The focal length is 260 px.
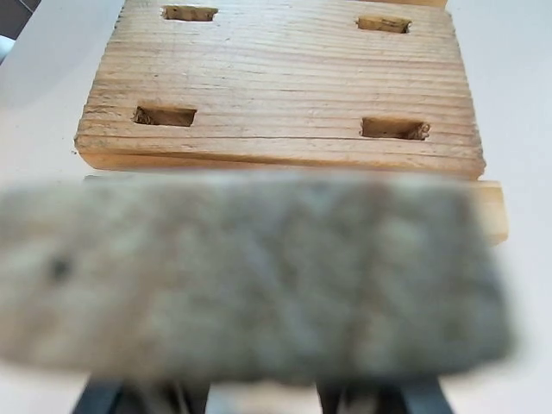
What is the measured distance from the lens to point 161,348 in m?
0.051

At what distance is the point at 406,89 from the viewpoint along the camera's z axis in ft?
0.495

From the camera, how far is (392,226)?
6.4 centimetres

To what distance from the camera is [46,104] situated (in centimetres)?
18.7

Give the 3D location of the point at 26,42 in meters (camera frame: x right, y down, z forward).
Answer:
(-0.201, -0.147, 0.208)

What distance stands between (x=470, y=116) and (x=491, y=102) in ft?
0.178

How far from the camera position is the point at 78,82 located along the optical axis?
0.628 feet

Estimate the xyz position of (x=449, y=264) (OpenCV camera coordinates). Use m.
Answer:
(0.041, 0.010, 0.060)

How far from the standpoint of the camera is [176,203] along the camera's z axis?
6.8 cm

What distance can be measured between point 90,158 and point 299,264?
150 millimetres

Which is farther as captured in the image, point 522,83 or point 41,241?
point 522,83

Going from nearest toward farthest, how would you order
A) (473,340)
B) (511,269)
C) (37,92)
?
(473,340) → (511,269) → (37,92)

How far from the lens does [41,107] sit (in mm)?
186

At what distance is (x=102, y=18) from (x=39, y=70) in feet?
0.214

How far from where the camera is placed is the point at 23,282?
59 mm

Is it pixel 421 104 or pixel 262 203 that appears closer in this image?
pixel 262 203

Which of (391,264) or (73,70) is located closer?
(391,264)

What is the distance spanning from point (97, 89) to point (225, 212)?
154 millimetres

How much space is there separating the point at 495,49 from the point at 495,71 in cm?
2.2

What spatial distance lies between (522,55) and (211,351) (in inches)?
11.07

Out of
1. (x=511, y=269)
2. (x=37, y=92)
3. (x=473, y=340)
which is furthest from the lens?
(x=37, y=92)

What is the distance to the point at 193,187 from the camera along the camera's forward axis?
0.242ft

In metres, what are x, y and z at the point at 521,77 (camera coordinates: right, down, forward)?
(0.177, -0.102, 0.182)
